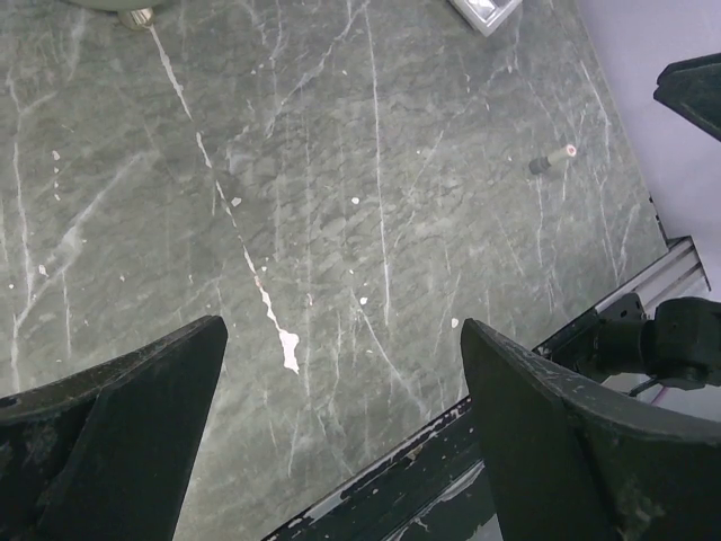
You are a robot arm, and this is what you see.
Query: Distance from point 20,233 to point 683,99 (cm)? A rough figure will do.
Result: 40
Query: How do point 683,99 and point 20,233 compare, which is closer to the camera?
Result: point 683,99
Query: Which is farther away in this picture, point 459,180 or point 318,357?
Result: point 459,180
Query: What's the camera's distance to point 355,358 (cm)? A rough figure will do.
Result: 40
Query: Give the depth of point 186,399 relative to the camera. Report lengths in cm. A rough figure will do.
Result: 12
Query: depth from camera for point 112,346
Report lengths in cm. A rough figure will do.
Result: 31
Query: Compute the norm of the vector from point 355,358 to point 112,346. Report lengths in cm. A rough figure will do.
Result: 19
